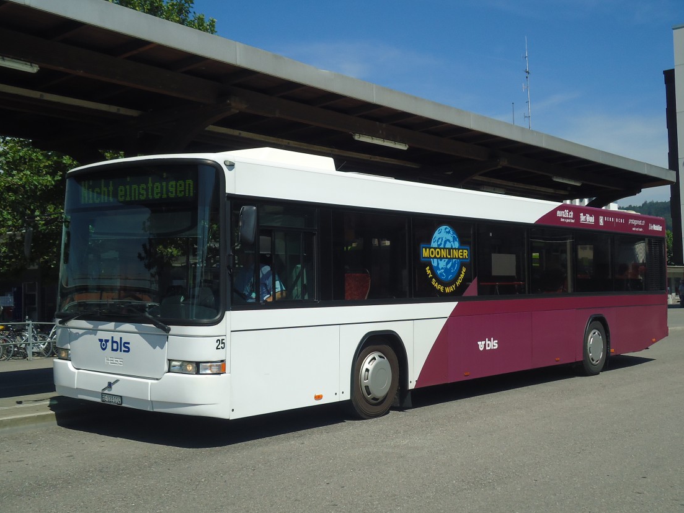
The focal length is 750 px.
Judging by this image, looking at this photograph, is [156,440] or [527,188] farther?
[527,188]

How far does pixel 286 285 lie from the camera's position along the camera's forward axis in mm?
8323

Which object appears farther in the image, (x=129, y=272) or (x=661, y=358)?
(x=661, y=358)

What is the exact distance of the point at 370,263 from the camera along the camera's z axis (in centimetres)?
946

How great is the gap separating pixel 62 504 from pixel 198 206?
314 centimetres

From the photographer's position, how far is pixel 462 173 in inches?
699

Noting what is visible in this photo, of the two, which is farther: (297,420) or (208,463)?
(297,420)

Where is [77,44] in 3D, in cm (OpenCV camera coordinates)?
(-340, -272, 959)

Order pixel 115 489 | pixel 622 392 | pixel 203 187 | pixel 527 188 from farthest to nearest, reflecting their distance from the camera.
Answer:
1. pixel 527 188
2. pixel 622 392
3. pixel 203 187
4. pixel 115 489

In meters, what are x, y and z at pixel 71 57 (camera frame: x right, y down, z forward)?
(-3.41, -2.51, 9.42)

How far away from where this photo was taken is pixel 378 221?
9.61 m

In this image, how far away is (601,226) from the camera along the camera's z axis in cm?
1417

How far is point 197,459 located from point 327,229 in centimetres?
309

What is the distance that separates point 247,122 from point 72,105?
311 centimetres

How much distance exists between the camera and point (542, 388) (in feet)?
40.4

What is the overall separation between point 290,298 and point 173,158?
6.49 ft

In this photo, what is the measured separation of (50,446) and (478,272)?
634 cm

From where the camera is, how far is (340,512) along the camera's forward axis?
541 cm

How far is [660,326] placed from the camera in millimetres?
16087

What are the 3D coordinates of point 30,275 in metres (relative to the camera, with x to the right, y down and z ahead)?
(-12.64, 0.75, 30.40)

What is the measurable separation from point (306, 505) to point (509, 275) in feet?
23.0

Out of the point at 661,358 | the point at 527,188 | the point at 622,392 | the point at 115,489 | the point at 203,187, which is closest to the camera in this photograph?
the point at 115,489

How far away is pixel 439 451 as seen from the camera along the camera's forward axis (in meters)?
7.47
